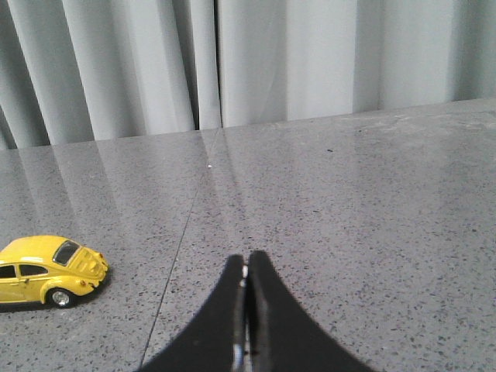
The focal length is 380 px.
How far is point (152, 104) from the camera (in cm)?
69.2
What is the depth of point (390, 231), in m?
0.31
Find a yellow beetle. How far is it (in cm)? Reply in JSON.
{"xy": [50, 269], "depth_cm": 26.5}
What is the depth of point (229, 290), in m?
0.09
